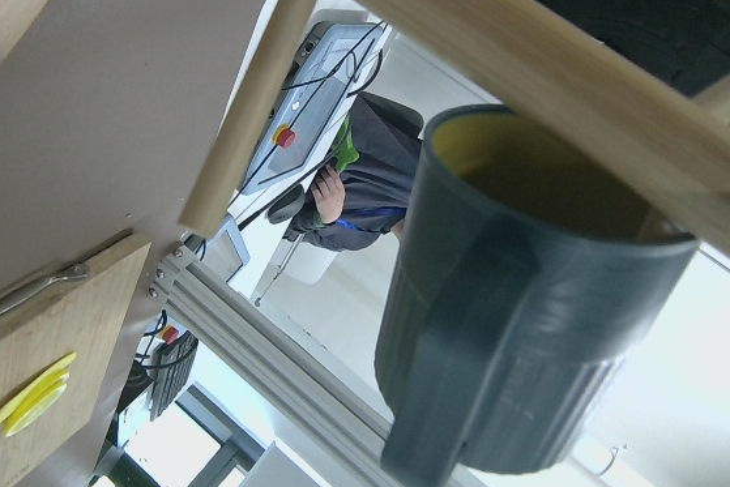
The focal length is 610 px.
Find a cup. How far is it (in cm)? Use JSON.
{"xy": [508, 307], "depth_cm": 14.7}
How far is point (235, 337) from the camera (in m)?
0.564
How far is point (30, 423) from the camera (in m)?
0.543
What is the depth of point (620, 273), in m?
0.146
